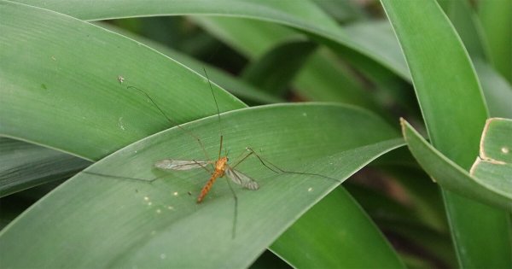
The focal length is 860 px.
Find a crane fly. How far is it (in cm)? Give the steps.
Location: (217, 166)
Edges: (117, 78), (337, 181)
Apparent size = sqrt((337 - 117)^2 + (181 - 78)^2) = 243 px
Real size ≈ 7.3 cm
Depth = focal length * real size / apparent size = 860 * 7.3 / 243 = 25.8 cm
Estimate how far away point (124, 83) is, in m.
0.26
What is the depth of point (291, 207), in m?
0.23
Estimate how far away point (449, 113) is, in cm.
27.4
